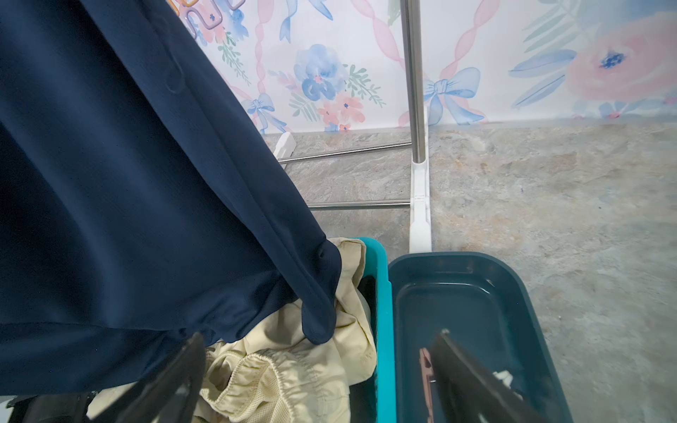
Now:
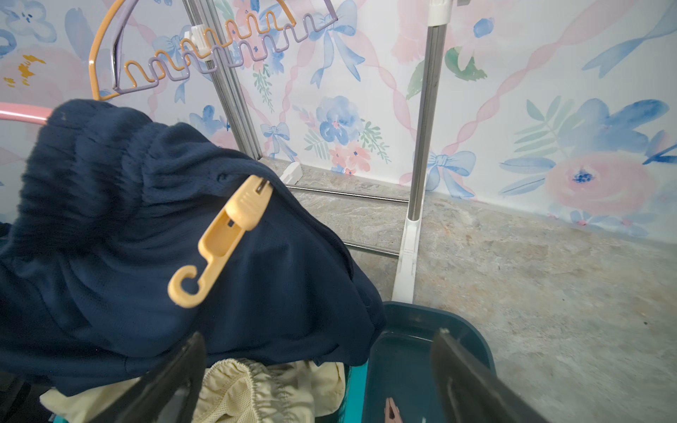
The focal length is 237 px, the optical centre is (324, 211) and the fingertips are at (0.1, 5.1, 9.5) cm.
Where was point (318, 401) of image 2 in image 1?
[350, 369]
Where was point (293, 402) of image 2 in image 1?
[324, 378]
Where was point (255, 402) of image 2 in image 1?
[283, 391]
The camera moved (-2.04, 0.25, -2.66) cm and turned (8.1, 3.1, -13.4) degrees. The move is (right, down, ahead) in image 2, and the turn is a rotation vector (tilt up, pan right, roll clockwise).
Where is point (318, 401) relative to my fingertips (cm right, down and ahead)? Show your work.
Match in image 1: (350, 369)
Lens distortion: small, but non-square pixels can throw off triangulation
Estimated depth: about 26.5 cm
Right of the camera: about -0.6 cm
Down from the camera: about 19.8 cm
Offset = (right, down, depth) - fingertips = (-0.6, 19.8, 26.5) - (0.1, 5.1, 9.5) = (-0.7, 14.7, 17.0) cm
Between the fingers? no
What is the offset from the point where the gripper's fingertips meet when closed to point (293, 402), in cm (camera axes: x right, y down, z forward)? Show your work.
Match in image 1: (324, 378)
Lens distortion: small, but non-square pixels can throw off triangulation
Estimated depth: about 23.8 cm
Right of the camera: about -3.0 cm
Down from the camera: about 17.8 cm
Offset = (right, down, depth) - fingertips = (-3.0, 17.8, 23.8) - (0.1, 5.1, 9.5) = (-3.1, 12.7, 14.3) cm
Between the fingers? no
